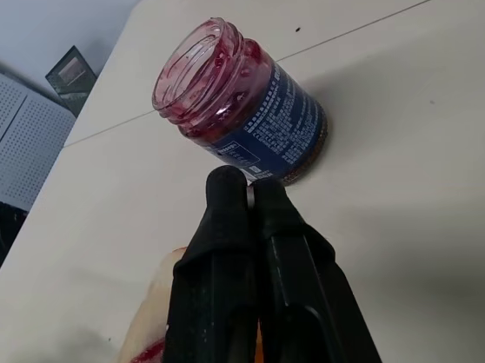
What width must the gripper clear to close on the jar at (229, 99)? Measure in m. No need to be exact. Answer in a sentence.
The true width of the jar at (229, 99) is 0.05 m.
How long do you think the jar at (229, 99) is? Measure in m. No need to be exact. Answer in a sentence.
The physical length of the jar at (229, 99) comes to roughly 0.09 m.
